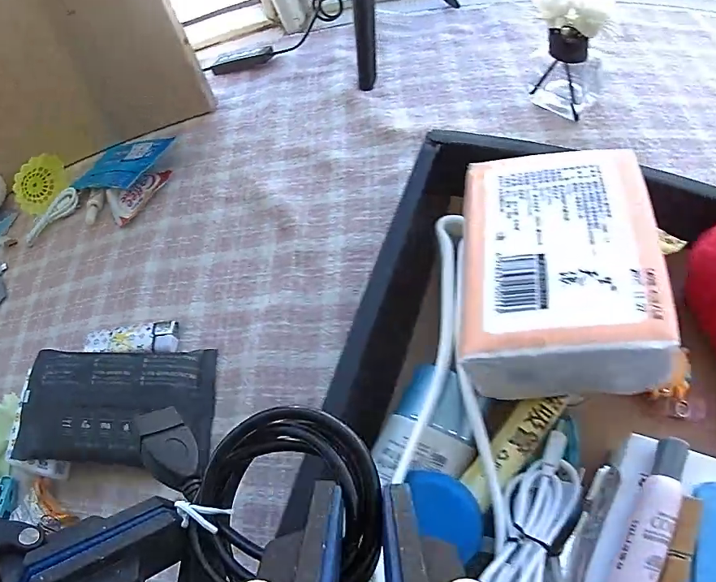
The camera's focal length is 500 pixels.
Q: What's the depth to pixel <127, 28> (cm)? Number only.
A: 37.0
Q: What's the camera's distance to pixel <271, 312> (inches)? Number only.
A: 12.2
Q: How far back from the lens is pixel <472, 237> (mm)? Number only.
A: 217
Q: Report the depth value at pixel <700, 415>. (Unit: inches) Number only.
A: 8.4
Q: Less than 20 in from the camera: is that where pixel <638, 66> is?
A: yes
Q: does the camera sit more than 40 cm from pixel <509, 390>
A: no
